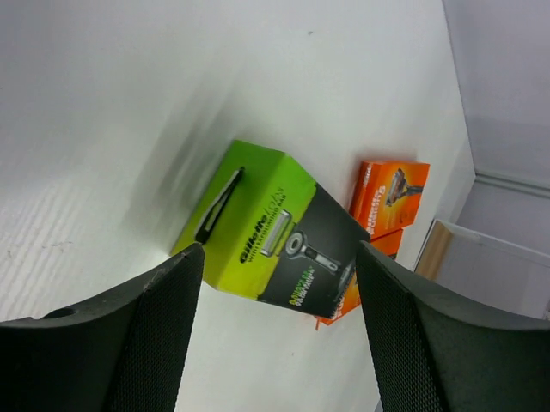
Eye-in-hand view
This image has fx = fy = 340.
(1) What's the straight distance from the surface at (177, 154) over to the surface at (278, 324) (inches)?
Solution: It comes to 9.3in.
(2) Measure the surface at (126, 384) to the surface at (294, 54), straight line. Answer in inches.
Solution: That's roughly 10.1in.
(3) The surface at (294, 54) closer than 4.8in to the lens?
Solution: No.
